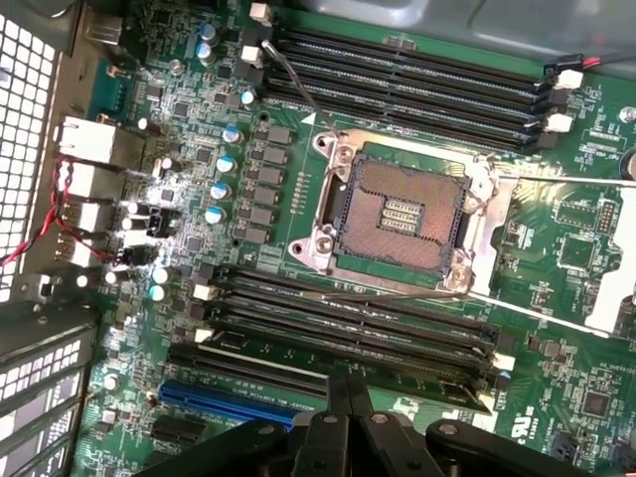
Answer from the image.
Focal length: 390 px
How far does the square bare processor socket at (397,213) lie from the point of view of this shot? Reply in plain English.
In camera coordinates, the square bare processor socket at (397,213) has a depth of 20.0 cm.
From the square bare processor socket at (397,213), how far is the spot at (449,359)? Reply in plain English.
The direct distance between the square bare processor socket at (397,213) and the spot at (449,359) works out to 7.9 cm.
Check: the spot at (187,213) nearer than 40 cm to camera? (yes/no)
Yes
